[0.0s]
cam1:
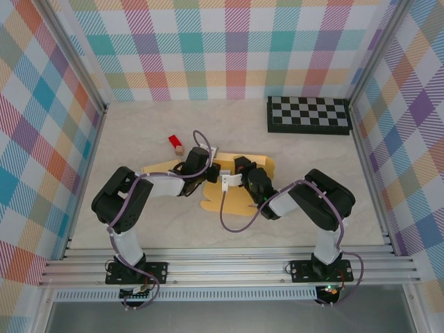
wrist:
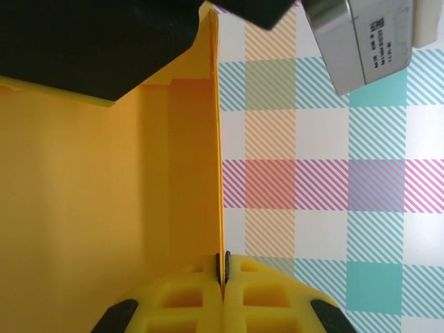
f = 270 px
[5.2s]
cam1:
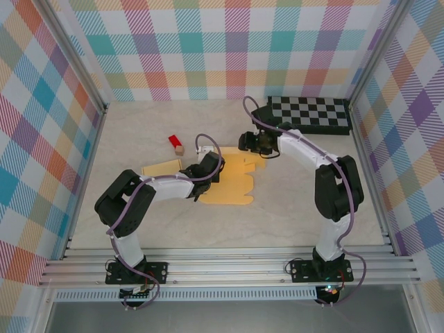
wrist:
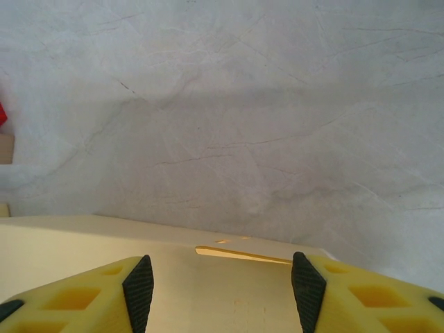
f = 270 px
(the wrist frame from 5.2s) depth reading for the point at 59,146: 25.7 cm
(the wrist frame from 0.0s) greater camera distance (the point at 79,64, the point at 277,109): the point at 277,109
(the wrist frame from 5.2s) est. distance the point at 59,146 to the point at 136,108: 9.2 cm
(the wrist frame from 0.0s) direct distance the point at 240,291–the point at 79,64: 7.0 cm
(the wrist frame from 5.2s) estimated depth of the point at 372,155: 16.9 cm
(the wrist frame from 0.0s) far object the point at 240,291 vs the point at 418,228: the point at 418,228
